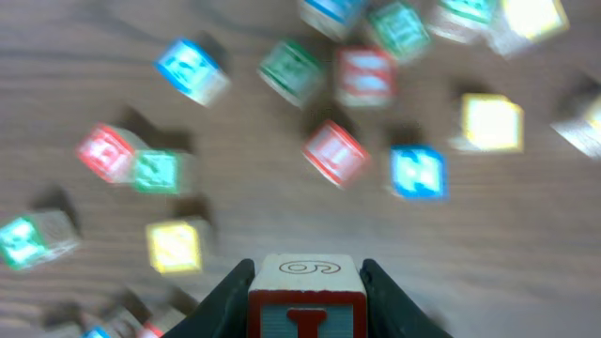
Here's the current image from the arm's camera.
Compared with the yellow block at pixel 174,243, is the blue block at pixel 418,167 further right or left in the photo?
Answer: right
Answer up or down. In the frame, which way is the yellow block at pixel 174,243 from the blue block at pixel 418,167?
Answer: down
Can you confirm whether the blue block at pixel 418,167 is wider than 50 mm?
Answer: no
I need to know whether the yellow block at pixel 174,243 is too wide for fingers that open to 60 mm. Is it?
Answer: no
